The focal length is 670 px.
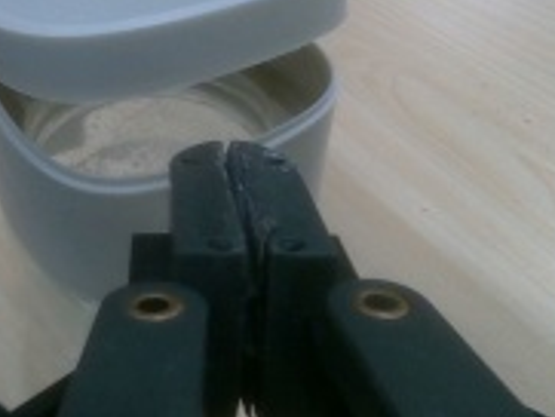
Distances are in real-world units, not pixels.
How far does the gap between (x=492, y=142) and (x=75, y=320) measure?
0.641 feet

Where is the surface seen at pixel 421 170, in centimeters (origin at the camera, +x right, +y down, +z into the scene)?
(5.8, -1.7, 29.0)

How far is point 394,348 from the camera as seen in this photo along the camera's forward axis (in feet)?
0.22

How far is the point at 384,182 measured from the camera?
0.28m

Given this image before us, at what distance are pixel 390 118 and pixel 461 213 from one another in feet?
0.20

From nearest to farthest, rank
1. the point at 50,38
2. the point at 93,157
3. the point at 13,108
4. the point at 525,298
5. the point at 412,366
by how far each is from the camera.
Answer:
the point at 412,366
the point at 50,38
the point at 13,108
the point at 93,157
the point at 525,298

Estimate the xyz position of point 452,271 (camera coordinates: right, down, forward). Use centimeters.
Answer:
(6.0, 2.2, 25.4)

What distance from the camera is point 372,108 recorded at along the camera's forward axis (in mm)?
316

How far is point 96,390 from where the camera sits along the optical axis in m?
0.06

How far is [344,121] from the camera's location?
1.010 ft

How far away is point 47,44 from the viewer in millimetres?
129

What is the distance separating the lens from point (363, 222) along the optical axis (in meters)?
0.27

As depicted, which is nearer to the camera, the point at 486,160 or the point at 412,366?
the point at 412,366

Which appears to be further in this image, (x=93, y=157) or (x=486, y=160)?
(x=486, y=160)

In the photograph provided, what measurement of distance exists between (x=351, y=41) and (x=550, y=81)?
0.318 feet

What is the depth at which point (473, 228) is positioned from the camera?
0.27m

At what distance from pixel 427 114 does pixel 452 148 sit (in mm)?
23

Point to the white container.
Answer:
(130, 197)
